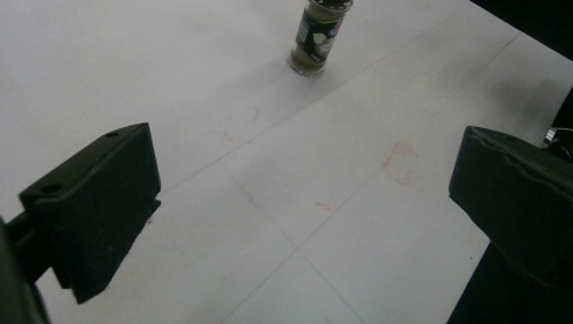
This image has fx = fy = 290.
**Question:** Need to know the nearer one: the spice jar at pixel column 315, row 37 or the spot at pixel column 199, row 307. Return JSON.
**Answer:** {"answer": "spot at pixel column 199, row 307"}

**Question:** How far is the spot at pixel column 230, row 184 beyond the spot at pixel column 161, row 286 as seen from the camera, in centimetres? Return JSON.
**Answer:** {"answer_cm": 4.7}

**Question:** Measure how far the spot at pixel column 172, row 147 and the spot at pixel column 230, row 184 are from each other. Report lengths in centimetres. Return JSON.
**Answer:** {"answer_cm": 5.4}

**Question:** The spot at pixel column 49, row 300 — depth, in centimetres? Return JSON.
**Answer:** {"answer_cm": 16.0}

